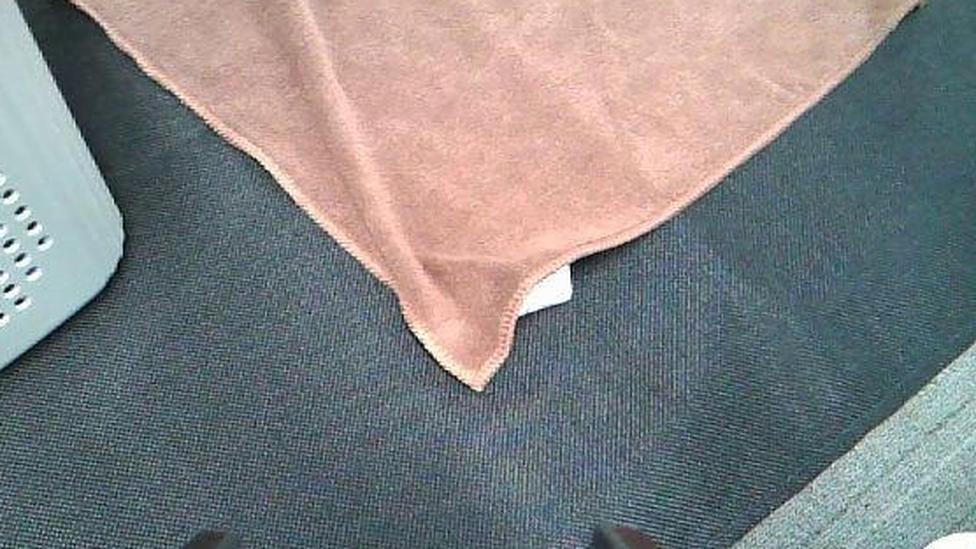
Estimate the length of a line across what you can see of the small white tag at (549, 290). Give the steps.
True size ≈ 2.6 cm
Edge pixels: (521, 305), (572, 280)
Apparent size = √((572 - 521)² + (305 - 280)²) = 57 px
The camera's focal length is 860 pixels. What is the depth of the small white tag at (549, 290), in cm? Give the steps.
Distance from the camera = focal length × true size / apparent size = 860 × 2.6 / 57 = 39.2 cm
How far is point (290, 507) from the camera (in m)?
0.34
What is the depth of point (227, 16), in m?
0.46
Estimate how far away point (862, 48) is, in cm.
43.5
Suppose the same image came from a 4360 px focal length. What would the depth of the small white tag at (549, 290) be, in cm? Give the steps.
Distance from the camera = focal length × true size / apparent size = 4360 × 2.6 / 57 = 198.9 cm
